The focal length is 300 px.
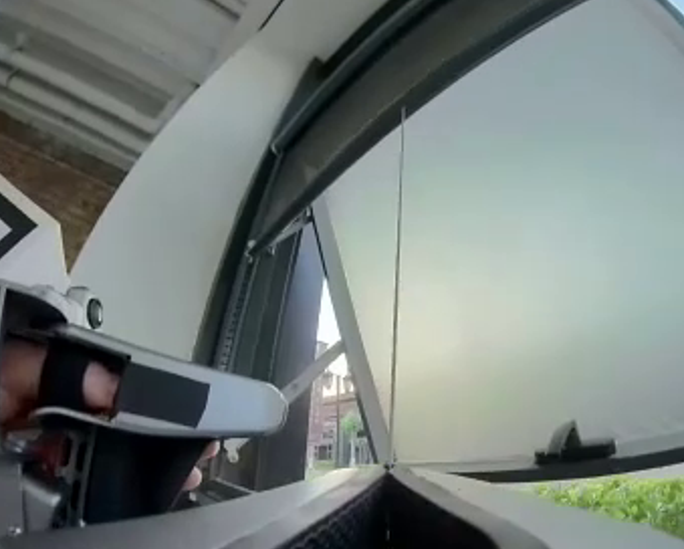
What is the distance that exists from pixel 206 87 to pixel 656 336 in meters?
1.121

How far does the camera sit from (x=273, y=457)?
0.476m

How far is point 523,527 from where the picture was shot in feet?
0.164

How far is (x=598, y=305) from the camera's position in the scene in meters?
0.324

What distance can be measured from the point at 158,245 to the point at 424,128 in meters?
0.556

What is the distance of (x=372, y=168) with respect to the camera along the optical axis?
26.07 inches

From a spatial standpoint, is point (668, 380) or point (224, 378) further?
point (668, 380)

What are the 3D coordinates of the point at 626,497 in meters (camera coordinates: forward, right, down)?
(0.525, 0.841, 0.657)

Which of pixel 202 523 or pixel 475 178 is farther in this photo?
pixel 475 178

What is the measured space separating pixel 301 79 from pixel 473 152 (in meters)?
0.898

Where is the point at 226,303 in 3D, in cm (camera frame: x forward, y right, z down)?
(54.2, -20.7, 4.9)

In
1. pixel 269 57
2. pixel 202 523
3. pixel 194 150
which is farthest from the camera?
pixel 269 57

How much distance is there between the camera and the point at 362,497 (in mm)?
81

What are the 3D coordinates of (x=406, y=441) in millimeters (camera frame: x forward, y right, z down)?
(533, 120, 326)

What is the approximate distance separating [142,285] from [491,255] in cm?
59.8

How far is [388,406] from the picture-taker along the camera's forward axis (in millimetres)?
573

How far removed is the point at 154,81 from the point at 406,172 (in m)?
1.824

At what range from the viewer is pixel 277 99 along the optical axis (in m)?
0.969

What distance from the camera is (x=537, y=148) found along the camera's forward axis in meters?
0.404

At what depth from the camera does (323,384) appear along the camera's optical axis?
0.588 m

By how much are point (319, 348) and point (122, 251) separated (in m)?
0.422

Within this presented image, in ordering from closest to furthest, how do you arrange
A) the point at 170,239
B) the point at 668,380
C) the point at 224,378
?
the point at 224,378, the point at 668,380, the point at 170,239

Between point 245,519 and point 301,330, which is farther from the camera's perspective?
point 301,330
